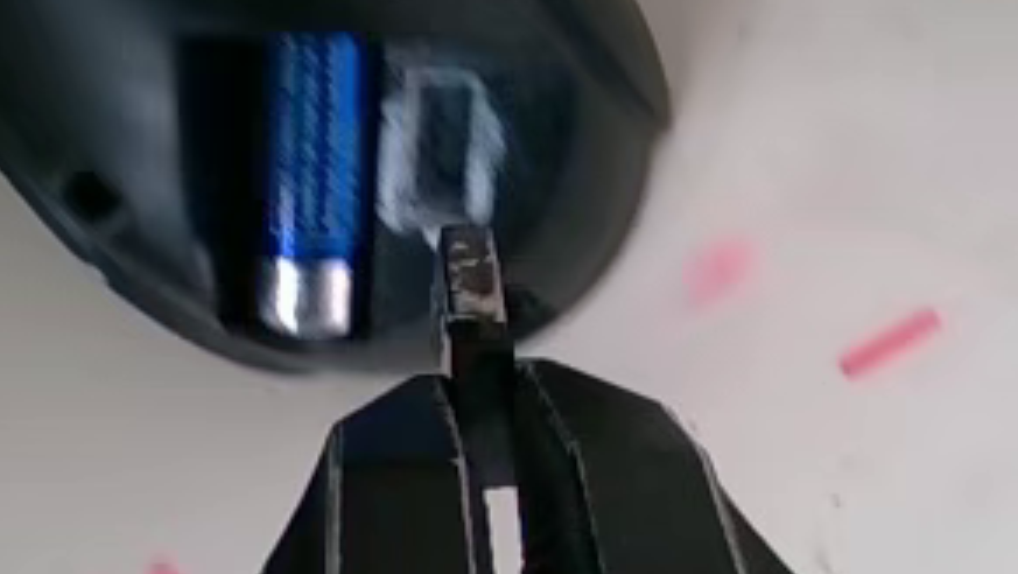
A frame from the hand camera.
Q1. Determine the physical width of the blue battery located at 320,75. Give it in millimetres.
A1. roughly 10 millimetres

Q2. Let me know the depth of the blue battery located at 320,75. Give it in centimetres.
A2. roughly 13.3 centimetres

